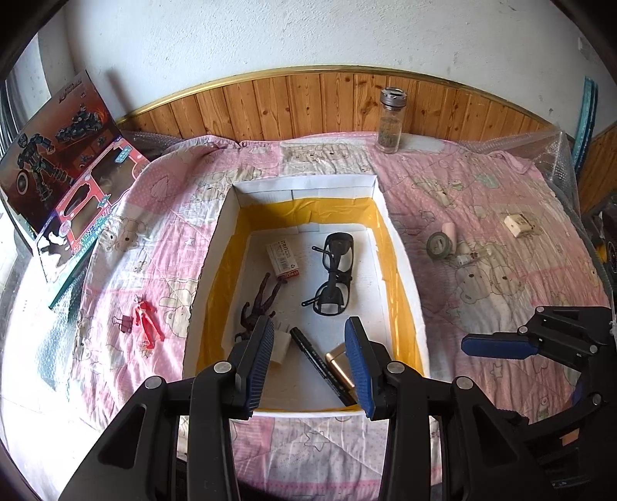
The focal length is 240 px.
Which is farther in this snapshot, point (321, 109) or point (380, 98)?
point (321, 109)

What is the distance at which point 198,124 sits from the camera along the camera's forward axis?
59.7 centimetres

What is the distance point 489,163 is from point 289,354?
0.820 meters

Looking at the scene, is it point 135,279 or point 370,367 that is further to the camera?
point 135,279

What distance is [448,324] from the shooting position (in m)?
0.307

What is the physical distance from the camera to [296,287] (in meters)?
0.366

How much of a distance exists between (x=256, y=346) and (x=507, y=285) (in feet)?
1.509

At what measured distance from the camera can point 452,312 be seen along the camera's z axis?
0.317m

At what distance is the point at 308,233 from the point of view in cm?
42.2

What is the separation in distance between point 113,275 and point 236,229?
1.127 feet

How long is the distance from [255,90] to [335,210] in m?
0.462

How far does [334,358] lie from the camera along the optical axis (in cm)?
25.7

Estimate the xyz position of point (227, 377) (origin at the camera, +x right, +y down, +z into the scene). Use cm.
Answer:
(-2.9, 4.1, 7.4)

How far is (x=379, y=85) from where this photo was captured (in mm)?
503

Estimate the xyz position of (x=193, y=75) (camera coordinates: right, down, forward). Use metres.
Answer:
(-0.331, -0.538, 0.467)

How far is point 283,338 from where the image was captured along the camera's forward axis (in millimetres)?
302

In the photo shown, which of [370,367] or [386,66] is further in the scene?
[386,66]

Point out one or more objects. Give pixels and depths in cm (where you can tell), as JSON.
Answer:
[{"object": "box", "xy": [216, 247], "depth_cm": 28.5}, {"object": "small carton", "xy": [284, 256], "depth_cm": 38.4}, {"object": "binder clip", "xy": [122, 323], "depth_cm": 33.6}, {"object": "pink quilt", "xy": [482, 185], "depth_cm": 49.8}, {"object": "glass jar", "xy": [390, 120]}, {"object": "small vial", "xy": [469, 258], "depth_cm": 36.8}]
